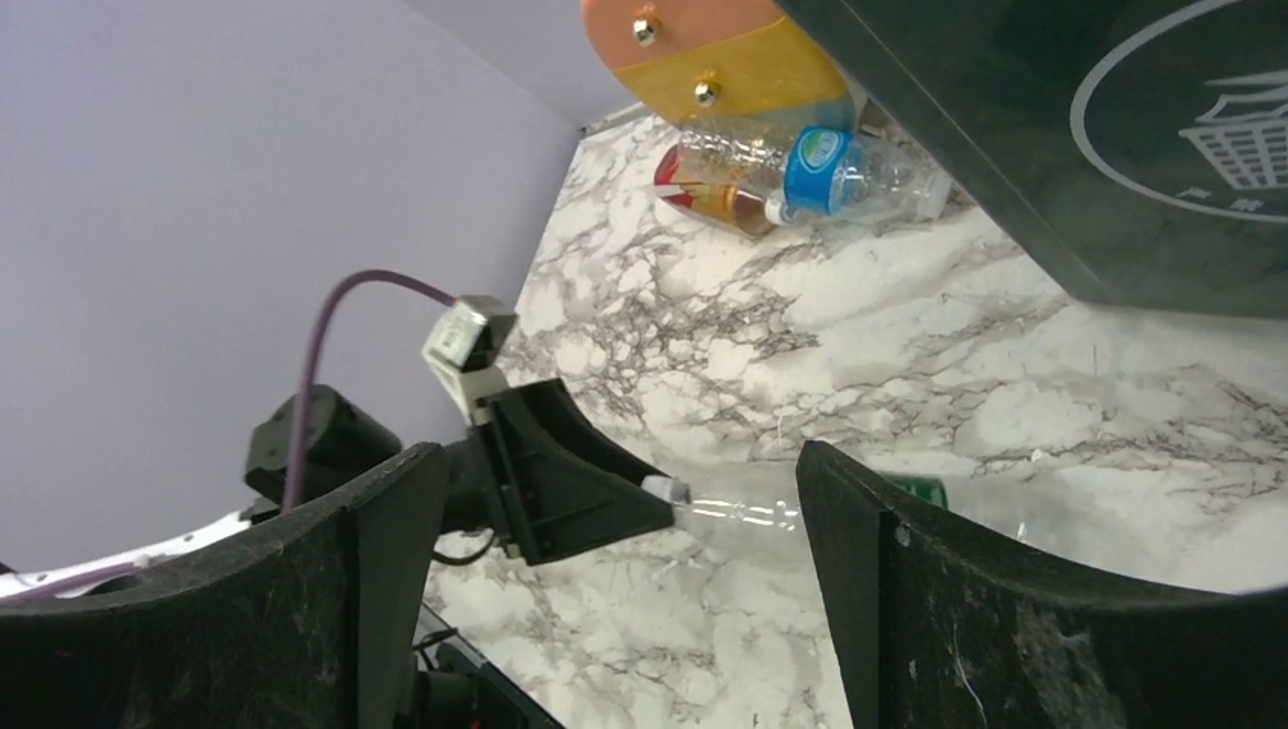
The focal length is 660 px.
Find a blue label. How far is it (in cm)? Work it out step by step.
Position in the image: (811, 186)
Opposite edges: (808, 209), (823, 128)
Size in pixels = sqrt((823 - 808)^2 + (209 - 128)^2) = 82 px
Real size ≈ 6.1 cm
Depth = focal length * real size / size in pixels = 660 * 6.1 / 82 = 49.1 cm
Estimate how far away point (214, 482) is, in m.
0.782
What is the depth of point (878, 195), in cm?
49.8
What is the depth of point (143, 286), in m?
0.732
